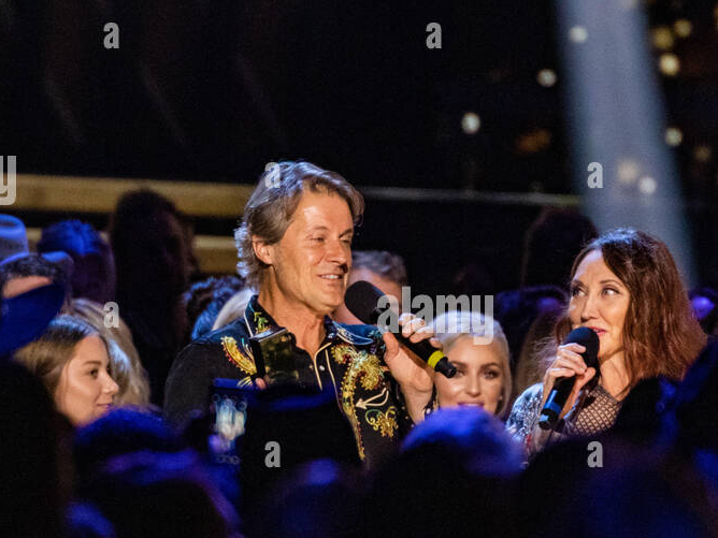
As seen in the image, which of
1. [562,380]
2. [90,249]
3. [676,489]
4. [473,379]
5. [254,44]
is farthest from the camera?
[254,44]

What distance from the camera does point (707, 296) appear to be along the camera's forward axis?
4119 mm

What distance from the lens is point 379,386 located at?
295 cm

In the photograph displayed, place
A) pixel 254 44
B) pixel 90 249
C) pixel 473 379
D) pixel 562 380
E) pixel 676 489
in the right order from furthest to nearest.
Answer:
pixel 254 44
pixel 90 249
pixel 473 379
pixel 562 380
pixel 676 489

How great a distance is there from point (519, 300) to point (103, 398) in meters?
1.11

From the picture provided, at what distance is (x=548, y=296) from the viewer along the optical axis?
381cm

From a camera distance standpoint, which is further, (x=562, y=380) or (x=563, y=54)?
(x=563, y=54)

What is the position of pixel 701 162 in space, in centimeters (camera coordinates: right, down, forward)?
(136, -42, 646)

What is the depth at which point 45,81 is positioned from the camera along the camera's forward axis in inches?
248

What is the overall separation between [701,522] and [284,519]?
1.45 ft

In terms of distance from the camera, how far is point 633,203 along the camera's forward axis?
244 inches

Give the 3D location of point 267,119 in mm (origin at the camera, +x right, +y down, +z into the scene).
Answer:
(-356, -580, 6448)

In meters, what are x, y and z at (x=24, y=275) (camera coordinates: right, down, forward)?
(-0.71, 0.02, 3.54)

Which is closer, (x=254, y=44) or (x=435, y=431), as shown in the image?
(x=435, y=431)

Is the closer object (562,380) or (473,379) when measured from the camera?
(562,380)

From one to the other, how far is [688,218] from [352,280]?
273 centimetres

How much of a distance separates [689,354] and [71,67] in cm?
391

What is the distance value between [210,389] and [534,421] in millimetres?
620

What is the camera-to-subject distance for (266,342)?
9.69 feet

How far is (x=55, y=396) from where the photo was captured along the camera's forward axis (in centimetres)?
314

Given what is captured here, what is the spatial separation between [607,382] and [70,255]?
5.37 feet

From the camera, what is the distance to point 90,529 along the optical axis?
1.80 metres

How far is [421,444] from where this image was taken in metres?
1.78
